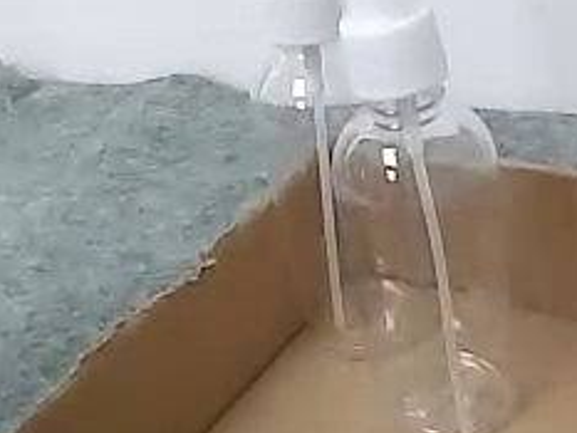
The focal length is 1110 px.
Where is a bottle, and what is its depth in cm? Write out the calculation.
Location: (419, 184)
Edge pixels: (335, 188), (496, 152)
Apparent size = sqrt((496 - 335)^2 + (188 - 152)^2) = 165 px
Physical size: about 5.4 cm
Depth = focal length * physical size / apparent size = 1110 * 5.4 / 165 = 36.3 cm
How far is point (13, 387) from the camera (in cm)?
45.9
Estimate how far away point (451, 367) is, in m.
0.395
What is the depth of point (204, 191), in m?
0.559
